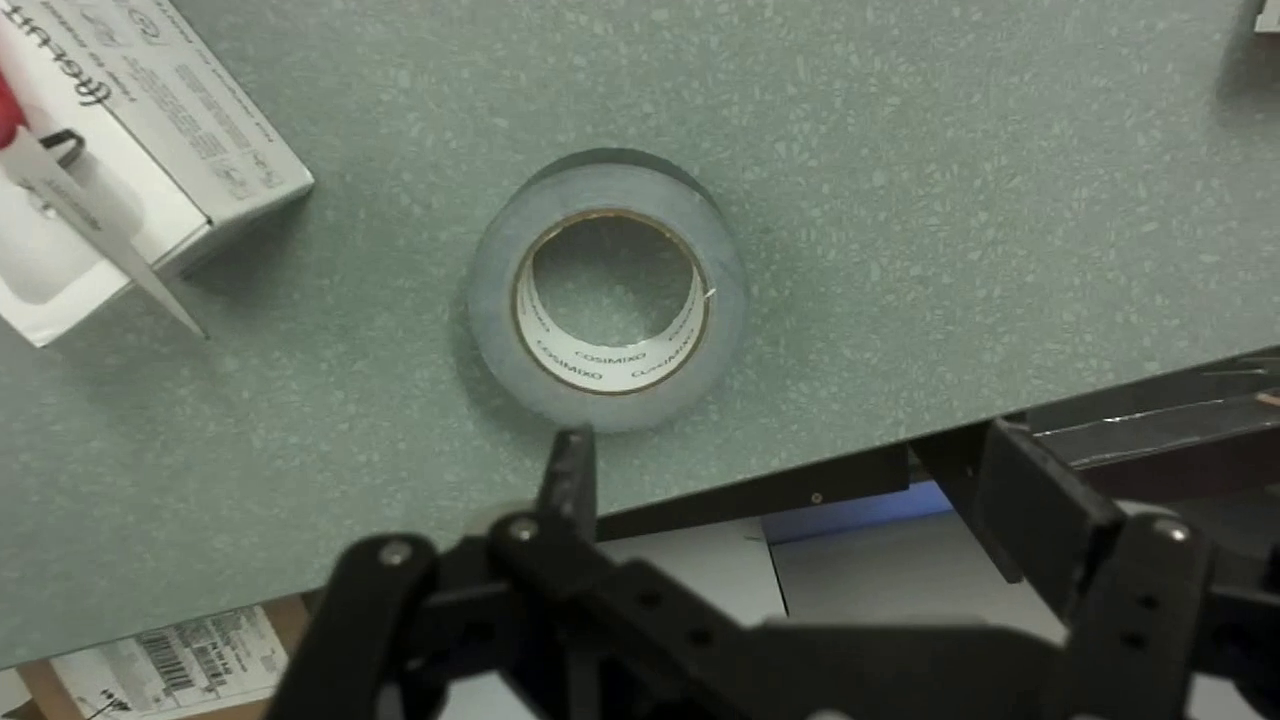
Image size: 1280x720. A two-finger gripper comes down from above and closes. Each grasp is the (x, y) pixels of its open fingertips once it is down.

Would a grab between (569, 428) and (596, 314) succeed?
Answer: Yes

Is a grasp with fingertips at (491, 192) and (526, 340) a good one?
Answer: No

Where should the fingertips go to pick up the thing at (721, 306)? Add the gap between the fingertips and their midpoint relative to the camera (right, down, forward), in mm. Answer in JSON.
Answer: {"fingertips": [[458, 269], [556, 279]], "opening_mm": 43, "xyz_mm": [-59, -39, 321]}

